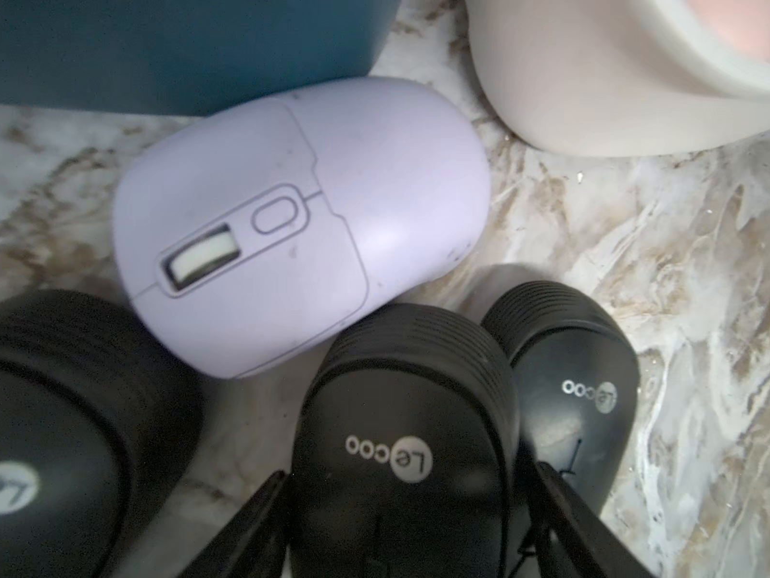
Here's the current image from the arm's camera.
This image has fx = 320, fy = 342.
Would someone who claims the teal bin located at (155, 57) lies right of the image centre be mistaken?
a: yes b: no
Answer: a
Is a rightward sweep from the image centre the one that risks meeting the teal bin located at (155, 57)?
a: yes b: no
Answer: b
